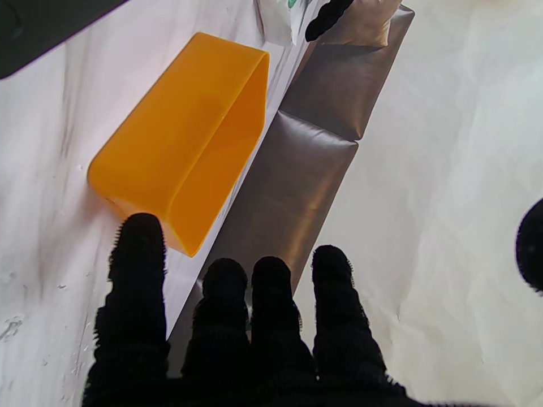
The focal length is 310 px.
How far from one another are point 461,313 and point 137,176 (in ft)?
1.95

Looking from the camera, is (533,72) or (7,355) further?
(533,72)

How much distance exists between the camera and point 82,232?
0.702 ft

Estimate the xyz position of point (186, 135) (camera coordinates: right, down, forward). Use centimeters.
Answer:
(-5.6, -4.5, 20.7)

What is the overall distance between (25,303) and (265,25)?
0.36 metres

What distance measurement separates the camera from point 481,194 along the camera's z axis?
61.2cm

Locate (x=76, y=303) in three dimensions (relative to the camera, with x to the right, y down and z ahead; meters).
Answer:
(-0.153, 0.079, 0.241)

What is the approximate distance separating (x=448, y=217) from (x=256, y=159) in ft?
1.31

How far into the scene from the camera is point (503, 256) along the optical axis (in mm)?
576

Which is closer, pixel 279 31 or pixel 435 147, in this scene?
pixel 279 31

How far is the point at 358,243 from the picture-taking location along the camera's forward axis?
59.6 cm

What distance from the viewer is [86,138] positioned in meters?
0.18

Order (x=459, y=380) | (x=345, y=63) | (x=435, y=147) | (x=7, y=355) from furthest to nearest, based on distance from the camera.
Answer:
(x=345, y=63)
(x=435, y=147)
(x=459, y=380)
(x=7, y=355)

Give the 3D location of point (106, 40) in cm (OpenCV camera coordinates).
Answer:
(-9.0, -8.9, 16.9)

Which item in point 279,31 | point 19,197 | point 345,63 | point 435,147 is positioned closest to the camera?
point 19,197

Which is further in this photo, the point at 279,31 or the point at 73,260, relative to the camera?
the point at 279,31

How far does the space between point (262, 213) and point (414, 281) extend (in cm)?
31.4

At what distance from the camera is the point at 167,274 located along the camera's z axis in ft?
1.39

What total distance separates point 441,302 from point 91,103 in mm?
608

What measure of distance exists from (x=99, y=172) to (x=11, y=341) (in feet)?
0.39

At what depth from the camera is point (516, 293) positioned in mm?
557

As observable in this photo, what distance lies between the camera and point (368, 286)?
0.57 m

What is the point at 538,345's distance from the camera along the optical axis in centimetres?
53.1
